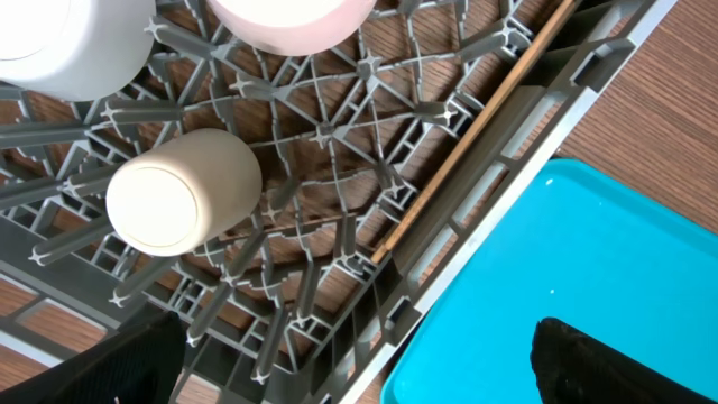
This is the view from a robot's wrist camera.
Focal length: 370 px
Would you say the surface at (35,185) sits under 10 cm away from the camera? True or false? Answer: false
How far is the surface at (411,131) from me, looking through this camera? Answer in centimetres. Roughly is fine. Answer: 28
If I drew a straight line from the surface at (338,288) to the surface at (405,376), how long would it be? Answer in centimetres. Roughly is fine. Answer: 12
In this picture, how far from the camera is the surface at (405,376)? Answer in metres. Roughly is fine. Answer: 0.36
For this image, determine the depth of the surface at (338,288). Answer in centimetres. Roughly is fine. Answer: 33
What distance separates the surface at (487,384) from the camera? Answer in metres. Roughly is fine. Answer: 0.36
